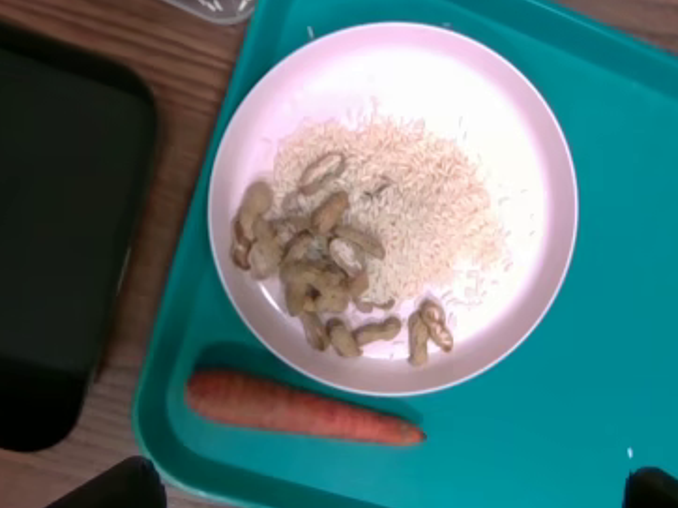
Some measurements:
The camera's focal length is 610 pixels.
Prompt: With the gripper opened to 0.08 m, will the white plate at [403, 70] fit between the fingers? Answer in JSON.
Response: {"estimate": false}

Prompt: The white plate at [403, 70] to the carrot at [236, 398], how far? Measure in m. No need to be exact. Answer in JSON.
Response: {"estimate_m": 0.18}

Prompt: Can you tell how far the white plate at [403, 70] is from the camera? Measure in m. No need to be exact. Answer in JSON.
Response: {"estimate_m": 0.31}

